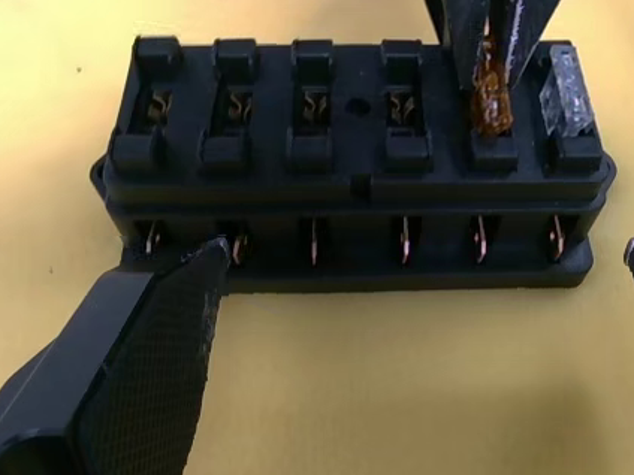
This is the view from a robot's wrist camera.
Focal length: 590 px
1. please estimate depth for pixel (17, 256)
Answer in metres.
about 0.145 m
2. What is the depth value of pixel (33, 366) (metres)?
about 0.067 m
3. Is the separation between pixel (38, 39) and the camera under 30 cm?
yes
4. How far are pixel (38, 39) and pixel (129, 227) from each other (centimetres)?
about 8.9 cm
